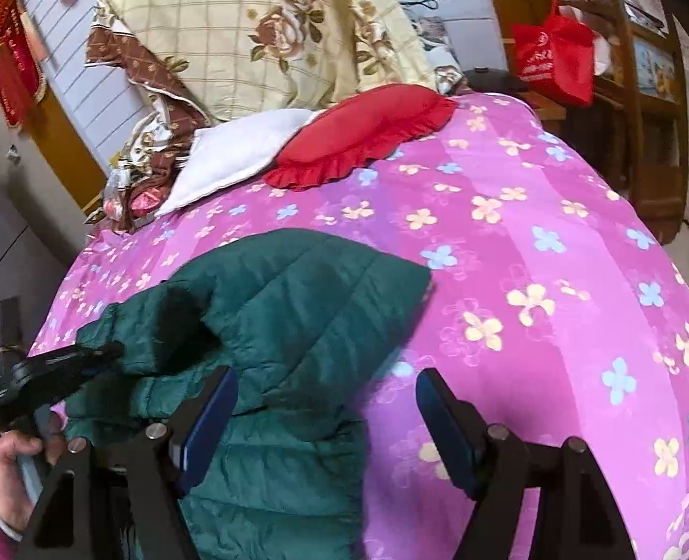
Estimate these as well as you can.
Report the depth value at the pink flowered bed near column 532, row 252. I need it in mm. 266mm from the camera.
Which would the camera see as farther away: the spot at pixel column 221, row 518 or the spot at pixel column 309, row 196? The spot at pixel column 309, row 196, it's more distant.
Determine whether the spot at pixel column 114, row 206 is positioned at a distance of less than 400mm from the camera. No
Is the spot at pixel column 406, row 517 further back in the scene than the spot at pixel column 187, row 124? No
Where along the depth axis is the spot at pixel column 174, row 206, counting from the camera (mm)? 634mm from the camera.
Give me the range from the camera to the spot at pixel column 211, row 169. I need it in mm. Roughly 625mm from the viewpoint.
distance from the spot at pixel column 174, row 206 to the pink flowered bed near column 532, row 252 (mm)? It comes to 731mm.
